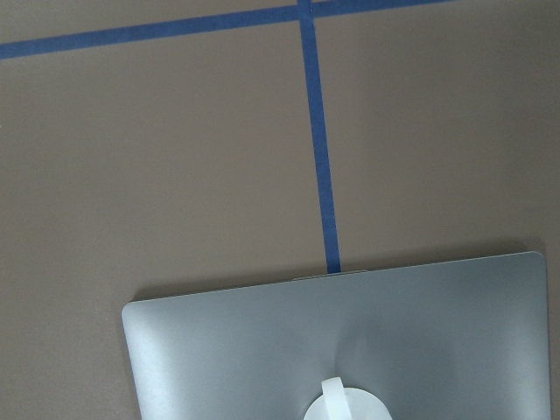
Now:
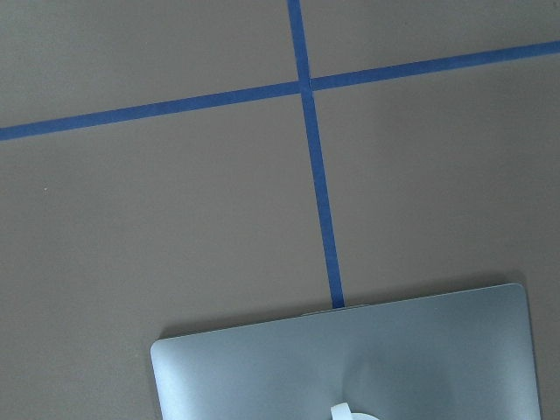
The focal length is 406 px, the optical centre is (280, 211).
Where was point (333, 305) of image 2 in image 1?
[328, 270]
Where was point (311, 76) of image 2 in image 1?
[313, 0]
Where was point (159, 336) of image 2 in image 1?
[132, 298]
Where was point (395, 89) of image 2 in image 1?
[412, 19]
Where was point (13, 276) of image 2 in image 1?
out of view
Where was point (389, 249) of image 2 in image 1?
[395, 209]
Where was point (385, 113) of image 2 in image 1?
[398, 48]
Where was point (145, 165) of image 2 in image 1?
[115, 102]
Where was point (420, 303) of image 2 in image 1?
[426, 270]
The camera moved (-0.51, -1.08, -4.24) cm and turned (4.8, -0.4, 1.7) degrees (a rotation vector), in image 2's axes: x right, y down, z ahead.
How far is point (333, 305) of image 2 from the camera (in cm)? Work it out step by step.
Match in image 1: (328, 270)
Lens distortion: small
With the camera's turn undone = (328, 270) rotated by (-4.8, 0.4, -1.7) degrees = (334, 304)
Disparity in x = 334 − 333 = 1 px, too small to triangulate
Estimated depth ≈ 33.8 cm
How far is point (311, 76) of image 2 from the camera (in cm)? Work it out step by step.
Match in image 1: (313, 0)
Lens distortion: small
With the camera's turn undone = (313, 0) rotated by (-4.8, 0.4, -1.7) degrees = (309, 41)
Disparity in y = 41 − 76 = -35 px
Pixels from centre = 41 − 211 = -170 px
Depth = (focal length × move down − pixels from centre × move ahead) ÷ disparity = (406 × (-1.08) − (-170) × (-4.24)) ÷ (-35) = (-438.48 − 720.8) ÷ (-35) = -1159.28 ÷ (-35) = 33.1 cm
